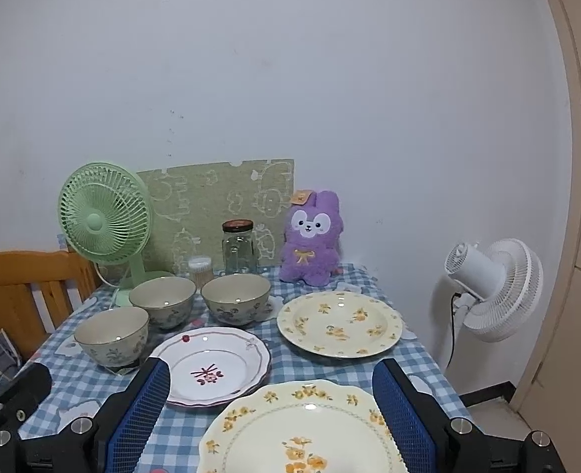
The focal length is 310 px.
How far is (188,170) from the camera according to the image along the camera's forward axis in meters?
0.72

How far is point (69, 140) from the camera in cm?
64.9

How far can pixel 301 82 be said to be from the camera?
0.69 m

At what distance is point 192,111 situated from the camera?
0.68 m

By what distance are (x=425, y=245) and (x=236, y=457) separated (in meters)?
0.76

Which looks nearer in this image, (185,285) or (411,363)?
(411,363)

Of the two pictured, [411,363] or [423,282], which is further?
[423,282]

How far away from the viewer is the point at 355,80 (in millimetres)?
700

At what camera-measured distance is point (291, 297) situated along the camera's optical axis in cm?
63.0

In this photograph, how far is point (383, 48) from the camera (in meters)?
0.68

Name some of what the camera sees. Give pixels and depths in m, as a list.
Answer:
- red motif (212, 373): 0.390 m
- scalloped yellow-flowered plate (305, 462): 0.250 m
- white fan (498, 287): 0.647 m
- green desk fan (105, 222): 0.506 m

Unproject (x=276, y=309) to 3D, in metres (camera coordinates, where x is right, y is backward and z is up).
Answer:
(-0.028, -0.582, -0.141)

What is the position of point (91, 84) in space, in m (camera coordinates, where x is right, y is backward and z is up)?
(-0.510, -0.619, 0.430)

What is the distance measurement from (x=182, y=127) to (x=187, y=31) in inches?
10.43

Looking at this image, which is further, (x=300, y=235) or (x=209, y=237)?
(x=209, y=237)

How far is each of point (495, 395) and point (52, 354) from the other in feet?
5.48

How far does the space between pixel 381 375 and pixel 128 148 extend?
0.78 m

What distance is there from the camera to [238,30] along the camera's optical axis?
637mm
